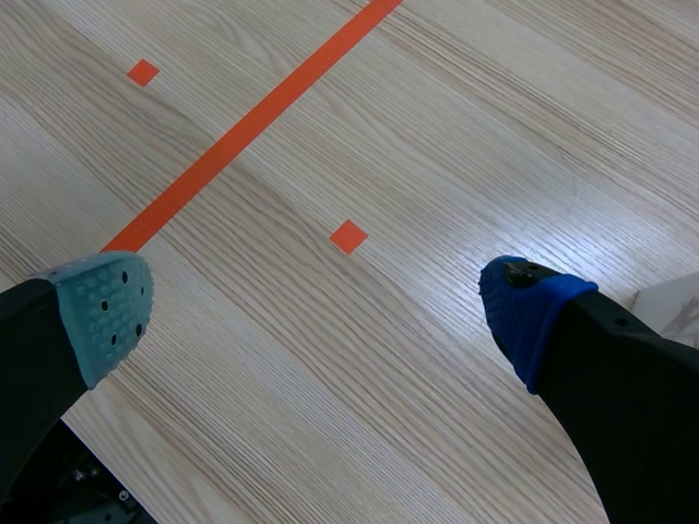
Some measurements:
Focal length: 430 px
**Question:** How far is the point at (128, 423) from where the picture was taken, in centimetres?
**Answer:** 26.5cm, roughly.

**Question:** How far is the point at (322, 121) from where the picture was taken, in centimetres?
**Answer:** 33.1cm, roughly.

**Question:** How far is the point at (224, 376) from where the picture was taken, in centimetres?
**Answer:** 27.5cm, roughly.

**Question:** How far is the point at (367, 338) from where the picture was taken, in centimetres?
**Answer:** 28.4cm, roughly.

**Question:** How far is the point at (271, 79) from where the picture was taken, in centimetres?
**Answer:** 34.1cm, roughly.

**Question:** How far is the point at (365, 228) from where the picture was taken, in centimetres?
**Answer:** 30.7cm, roughly.

